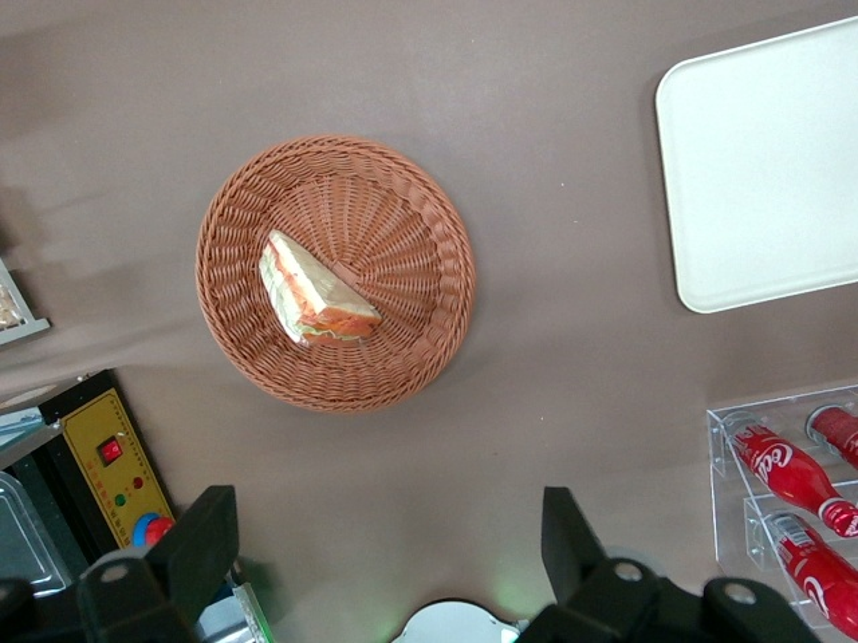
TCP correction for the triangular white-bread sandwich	Left 9.7 cm, up 3.0 cm
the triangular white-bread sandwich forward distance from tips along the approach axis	32.9 cm
